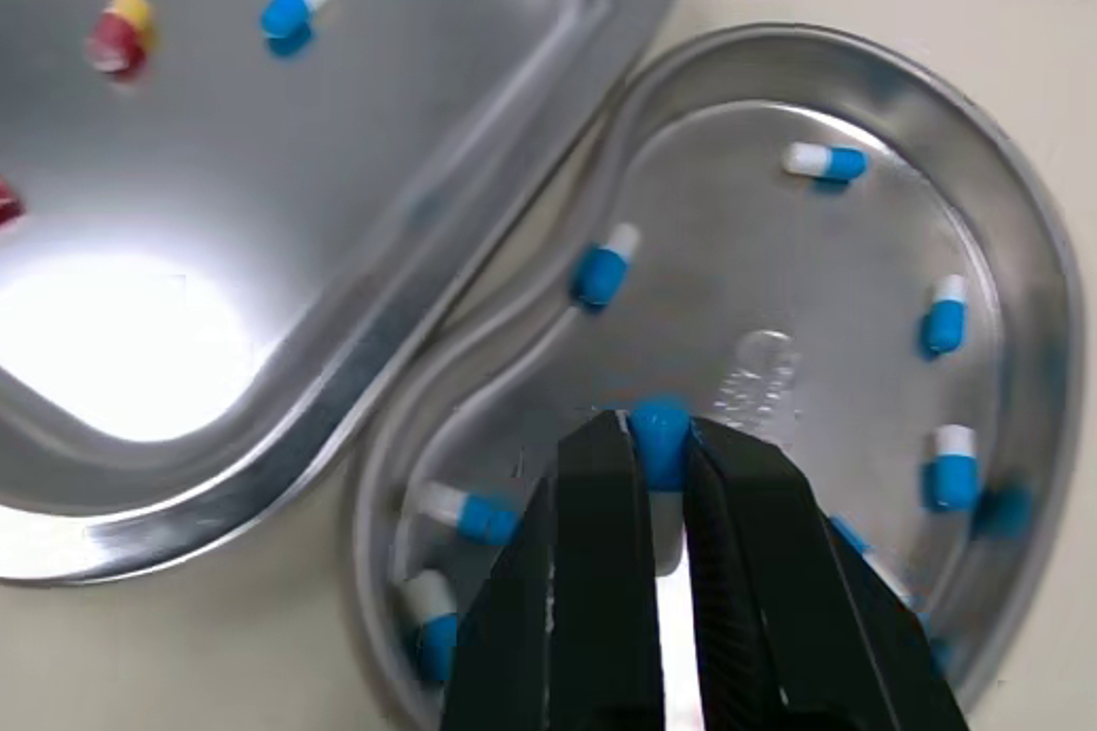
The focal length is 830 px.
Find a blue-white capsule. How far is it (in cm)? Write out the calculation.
Position in the image: (825, 163)
Edge pixels: (784, 158), (866, 167)
Apparent size = √((866 − 784)² + (167 − 158)²) = 82 px
Actual size ≈ 2.0 cm
Depth = focal length × actual size ÷ apparent size = 830 × 2.0 ÷ 82 = 20.2 cm
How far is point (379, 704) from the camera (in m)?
0.149
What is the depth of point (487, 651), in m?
0.067
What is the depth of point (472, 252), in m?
0.157
